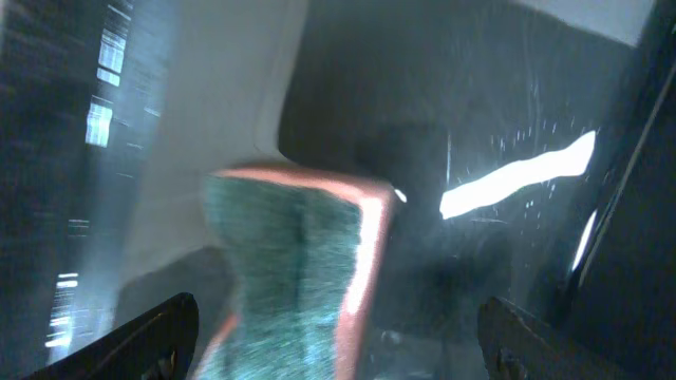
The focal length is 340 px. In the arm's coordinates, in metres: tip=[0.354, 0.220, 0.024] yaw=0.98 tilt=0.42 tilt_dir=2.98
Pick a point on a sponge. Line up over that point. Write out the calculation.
Sponge: pixel (297, 263)
Going straight down, the gripper lands at: (336, 311)
Error right in the picture ≈ -0.010 m
Error up in the picture ≈ 0.014 m
Picture right, in the arm's axes = (cos(yaw), sin(yaw)) = (cos(0.98), sin(0.98)) = (0.557, 0.830)
Picture up, in the arm's axes = (-sin(yaw), cos(yaw)) = (-0.830, 0.557)
Move = error right · picture right + error up · picture up = -0.010 · (0.557, 0.830) + 0.014 · (-0.830, 0.557) = (-0.017, -0.001) m
Target = tip + move = (0.354, 0.220) + (-0.017, -0.001) = (0.337, 0.219) m
Distance to move = √((-0.017)² + (-0.001)²) = 0.017 m
Lined up before the move (within 0.02 m)? 0.017 < 0.02, so yes
